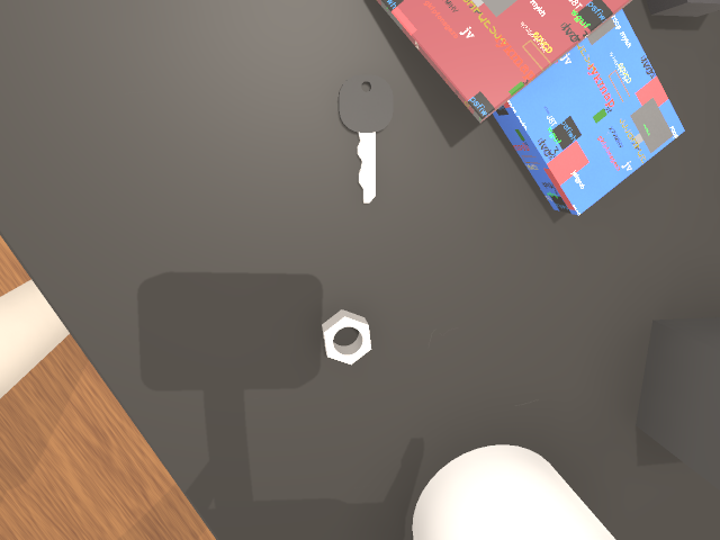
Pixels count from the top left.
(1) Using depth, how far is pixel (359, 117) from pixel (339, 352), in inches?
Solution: 3.8
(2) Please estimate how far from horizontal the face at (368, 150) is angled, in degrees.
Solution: 0
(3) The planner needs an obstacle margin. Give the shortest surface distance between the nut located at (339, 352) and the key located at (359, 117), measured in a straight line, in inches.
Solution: 1.9
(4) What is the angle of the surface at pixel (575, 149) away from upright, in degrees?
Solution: 90
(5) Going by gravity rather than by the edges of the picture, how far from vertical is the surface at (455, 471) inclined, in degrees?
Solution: 0
